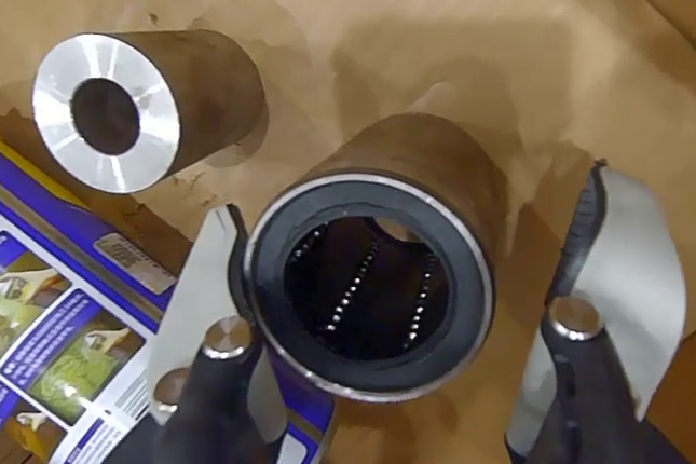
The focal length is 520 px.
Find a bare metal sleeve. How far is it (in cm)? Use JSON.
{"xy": [141, 109], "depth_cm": 11.8}
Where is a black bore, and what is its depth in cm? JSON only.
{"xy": [372, 290], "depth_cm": 12.3}
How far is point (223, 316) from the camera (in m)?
0.096
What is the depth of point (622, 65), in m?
0.146
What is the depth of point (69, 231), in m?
0.149
